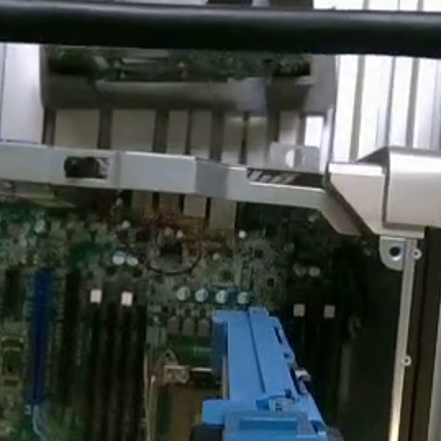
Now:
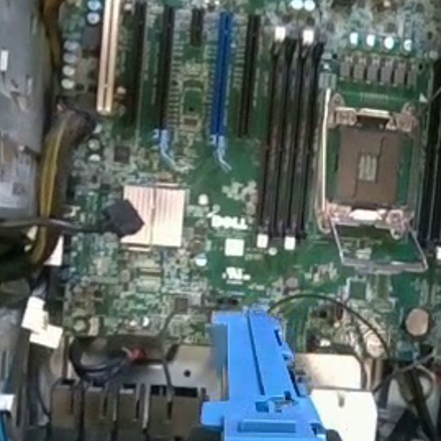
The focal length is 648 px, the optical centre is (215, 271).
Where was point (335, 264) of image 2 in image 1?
out of view
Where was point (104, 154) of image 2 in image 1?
out of view
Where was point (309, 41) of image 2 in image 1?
[128, 304]
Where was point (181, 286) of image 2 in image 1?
out of view
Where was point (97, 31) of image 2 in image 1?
out of view
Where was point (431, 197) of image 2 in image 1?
out of view
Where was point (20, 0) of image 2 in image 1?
out of view
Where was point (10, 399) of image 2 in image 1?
out of view
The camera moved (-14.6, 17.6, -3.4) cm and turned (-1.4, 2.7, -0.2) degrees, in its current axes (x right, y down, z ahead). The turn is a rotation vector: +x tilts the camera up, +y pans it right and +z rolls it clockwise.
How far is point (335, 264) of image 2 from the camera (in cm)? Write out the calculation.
Same point in image 1: out of view, so can't triangulate
Depth ≈ 49.5 cm
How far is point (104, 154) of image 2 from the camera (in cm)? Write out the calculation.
Same point in image 1: out of view, so can't triangulate
Depth ≈ 47.4 cm
